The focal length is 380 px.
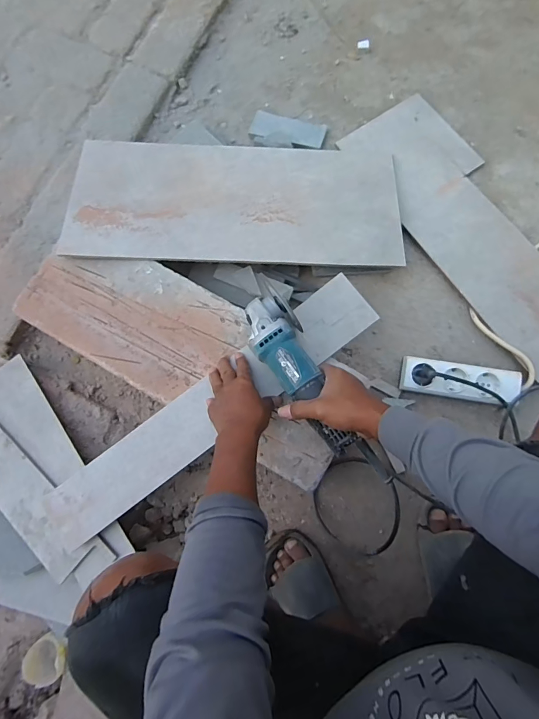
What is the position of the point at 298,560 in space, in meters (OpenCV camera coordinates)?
(0.046, 0.318, 0.606)

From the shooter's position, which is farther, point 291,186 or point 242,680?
point 291,186

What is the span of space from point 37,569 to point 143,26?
1.114 m

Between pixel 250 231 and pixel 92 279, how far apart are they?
28.9 cm

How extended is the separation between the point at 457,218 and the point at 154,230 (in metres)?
0.560

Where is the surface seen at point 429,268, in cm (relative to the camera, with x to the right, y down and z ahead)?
(30.3, -17.3, 72.7)

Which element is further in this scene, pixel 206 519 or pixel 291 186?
pixel 291 186

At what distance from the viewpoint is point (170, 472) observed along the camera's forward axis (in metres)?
0.605

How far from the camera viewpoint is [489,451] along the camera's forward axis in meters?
0.361

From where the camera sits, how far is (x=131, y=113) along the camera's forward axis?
800 mm

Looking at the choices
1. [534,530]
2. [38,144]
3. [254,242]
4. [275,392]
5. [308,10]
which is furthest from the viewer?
[308,10]

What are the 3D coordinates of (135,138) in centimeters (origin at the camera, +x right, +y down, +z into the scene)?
(-28.0, -46.1, 79.8)

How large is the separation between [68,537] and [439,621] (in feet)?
1.760

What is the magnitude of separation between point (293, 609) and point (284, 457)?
0.237m

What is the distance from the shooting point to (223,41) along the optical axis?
0.867m

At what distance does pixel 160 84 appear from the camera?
2.696 feet

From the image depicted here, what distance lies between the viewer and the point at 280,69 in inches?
33.56

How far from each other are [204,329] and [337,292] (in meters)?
0.227

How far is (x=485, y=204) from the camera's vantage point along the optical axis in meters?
0.724

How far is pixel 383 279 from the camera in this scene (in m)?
0.732

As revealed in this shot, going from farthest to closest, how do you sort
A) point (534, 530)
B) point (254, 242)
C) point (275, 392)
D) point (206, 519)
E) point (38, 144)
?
1. point (38, 144)
2. point (254, 242)
3. point (275, 392)
4. point (206, 519)
5. point (534, 530)

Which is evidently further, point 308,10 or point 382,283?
point 308,10

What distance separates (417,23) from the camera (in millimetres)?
843
